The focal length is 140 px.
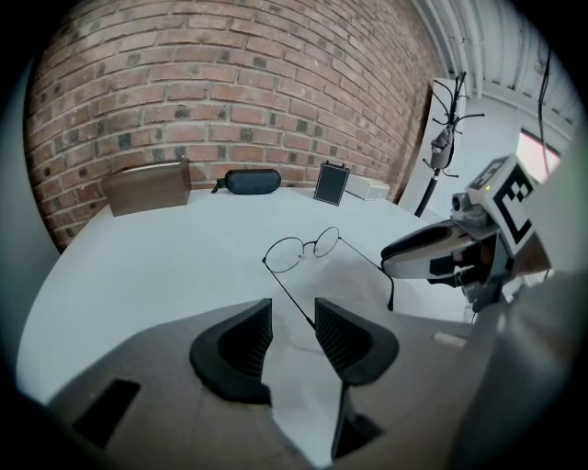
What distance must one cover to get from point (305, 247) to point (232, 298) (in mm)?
141

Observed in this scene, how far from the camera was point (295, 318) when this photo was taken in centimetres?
13.7

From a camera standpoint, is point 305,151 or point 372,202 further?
point 372,202

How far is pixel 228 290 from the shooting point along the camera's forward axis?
14.8 centimetres

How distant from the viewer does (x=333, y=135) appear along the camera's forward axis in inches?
19.75

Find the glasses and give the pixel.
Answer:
(300,247)

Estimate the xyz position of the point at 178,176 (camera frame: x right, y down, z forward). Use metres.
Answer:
(-0.250, -0.120, 0.239)

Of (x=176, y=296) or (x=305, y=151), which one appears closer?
(x=176, y=296)

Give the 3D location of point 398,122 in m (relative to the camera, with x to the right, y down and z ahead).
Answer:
(0.676, -0.711, 0.629)

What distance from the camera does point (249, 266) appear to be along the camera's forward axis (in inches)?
7.22

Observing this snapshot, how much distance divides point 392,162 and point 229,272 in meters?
1.184

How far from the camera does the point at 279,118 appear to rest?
0.376 metres

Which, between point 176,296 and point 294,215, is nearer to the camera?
point 176,296

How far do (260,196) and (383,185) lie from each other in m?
0.622

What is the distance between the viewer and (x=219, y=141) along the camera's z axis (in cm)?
33.4

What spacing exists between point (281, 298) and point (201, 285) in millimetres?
99

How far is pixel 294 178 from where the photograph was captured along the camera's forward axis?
535 millimetres

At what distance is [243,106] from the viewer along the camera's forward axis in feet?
1.006
